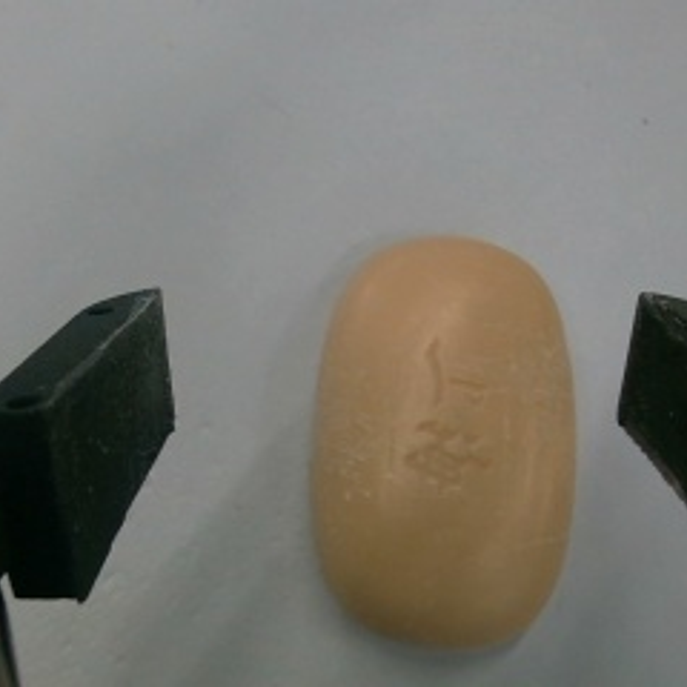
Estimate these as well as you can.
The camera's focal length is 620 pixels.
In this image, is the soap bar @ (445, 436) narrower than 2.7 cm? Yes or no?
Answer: no
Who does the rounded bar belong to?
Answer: I can't tell that from the photo.
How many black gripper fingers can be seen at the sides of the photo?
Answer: Two black gripper fingers can be seen, one on each side.
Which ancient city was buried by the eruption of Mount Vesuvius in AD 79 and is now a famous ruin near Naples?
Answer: Pompeii was buried by that eruption.
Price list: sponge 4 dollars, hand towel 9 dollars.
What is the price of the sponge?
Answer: The sponge costs 4 dollars.
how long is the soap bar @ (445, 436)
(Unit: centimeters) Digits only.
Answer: 9.2
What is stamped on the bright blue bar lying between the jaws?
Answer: The bar isn't blue; it is a tan-orange colour, with worn markings pressed into its top.
